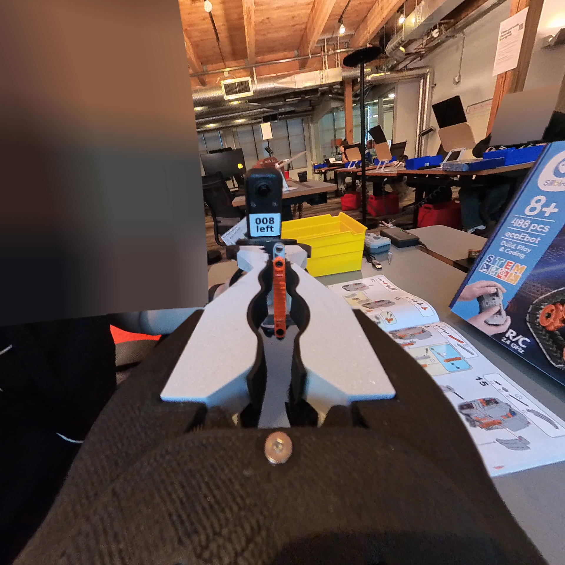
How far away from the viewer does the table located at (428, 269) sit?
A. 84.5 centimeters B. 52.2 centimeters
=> B
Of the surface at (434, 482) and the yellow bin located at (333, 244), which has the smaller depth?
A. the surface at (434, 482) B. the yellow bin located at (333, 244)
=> A
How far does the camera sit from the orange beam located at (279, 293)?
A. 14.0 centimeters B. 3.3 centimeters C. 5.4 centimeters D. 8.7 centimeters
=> A
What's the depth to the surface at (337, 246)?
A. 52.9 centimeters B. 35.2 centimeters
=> A
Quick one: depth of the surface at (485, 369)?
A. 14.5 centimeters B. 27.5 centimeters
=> B
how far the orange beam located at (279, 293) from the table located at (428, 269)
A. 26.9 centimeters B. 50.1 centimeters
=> B
